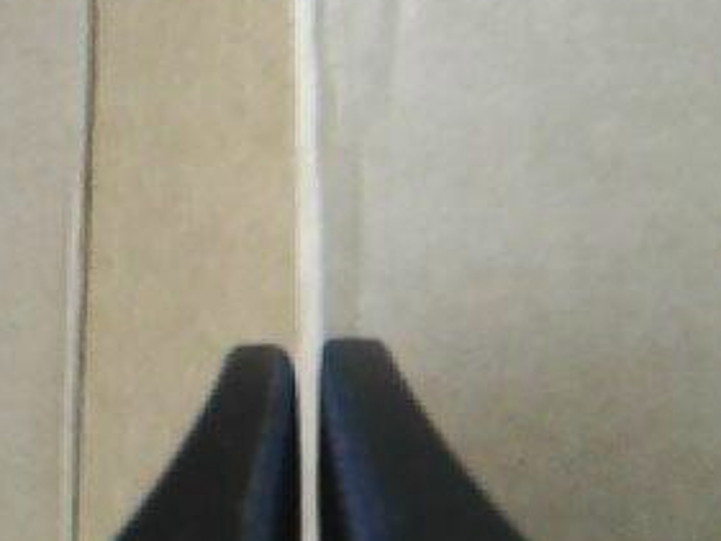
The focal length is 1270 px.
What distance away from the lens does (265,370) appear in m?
0.111

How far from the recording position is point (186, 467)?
95mm

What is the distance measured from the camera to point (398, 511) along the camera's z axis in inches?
3.50

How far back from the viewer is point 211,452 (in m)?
0.096

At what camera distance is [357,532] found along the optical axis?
0.088 metres

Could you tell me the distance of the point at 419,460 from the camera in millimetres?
96

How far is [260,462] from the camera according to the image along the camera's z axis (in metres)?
0.095
